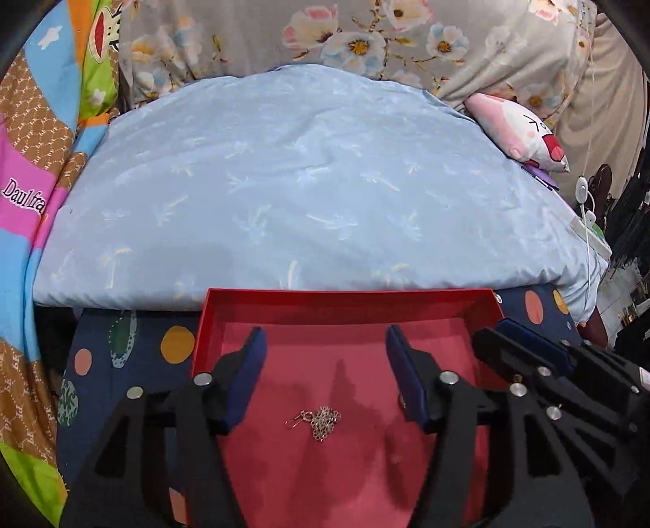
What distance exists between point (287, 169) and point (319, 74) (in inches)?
23.78

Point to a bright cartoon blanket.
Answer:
(24, 203)

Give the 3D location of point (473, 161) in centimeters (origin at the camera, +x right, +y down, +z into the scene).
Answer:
(33.0, -22.8, 45.1)

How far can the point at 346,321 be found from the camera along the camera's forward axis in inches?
8.12

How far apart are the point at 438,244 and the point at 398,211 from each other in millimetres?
59

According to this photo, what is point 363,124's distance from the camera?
45.7 centimetres

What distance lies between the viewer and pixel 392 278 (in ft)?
0.681

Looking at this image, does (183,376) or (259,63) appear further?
(259,63)

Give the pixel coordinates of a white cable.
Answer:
(587, 239)

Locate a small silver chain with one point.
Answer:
[323,420]

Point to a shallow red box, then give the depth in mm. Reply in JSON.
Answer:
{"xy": [349, 299], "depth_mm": 183}

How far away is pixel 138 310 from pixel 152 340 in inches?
1.18

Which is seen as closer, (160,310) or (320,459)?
(320,459)

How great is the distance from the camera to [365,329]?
0.209m

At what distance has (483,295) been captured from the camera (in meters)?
0.197

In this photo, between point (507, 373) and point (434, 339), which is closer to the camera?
point (507, 373)

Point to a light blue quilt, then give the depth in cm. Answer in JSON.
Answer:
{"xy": [305, 183], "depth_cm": 28.3}

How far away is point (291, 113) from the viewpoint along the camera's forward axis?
45.2 cm

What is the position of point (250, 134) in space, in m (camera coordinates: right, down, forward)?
(-0.125, -0.218, 0.365)

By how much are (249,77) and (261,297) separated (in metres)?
0.810

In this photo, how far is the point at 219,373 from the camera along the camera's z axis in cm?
7.9

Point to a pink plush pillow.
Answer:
[524, 134]

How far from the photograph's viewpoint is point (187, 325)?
0.638 ft
